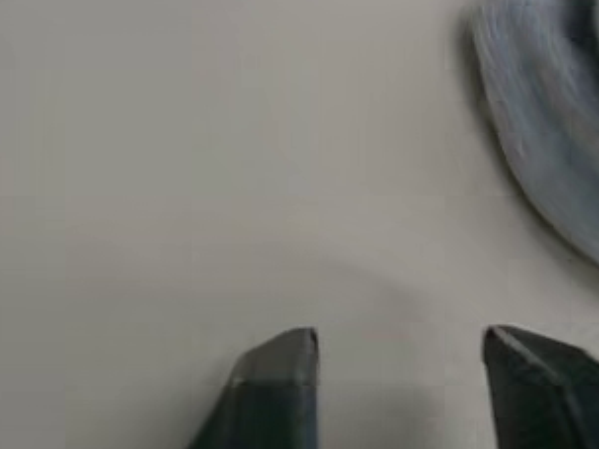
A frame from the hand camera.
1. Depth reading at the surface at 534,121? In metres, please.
0.131
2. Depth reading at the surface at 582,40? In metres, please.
0.136
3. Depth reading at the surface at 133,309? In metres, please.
0.099
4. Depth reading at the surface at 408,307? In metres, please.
0.114
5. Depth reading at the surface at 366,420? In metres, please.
0.099
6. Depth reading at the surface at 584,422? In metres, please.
0.066
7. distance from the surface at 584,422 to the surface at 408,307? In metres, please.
0.048
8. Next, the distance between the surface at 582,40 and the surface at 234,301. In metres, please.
0.079
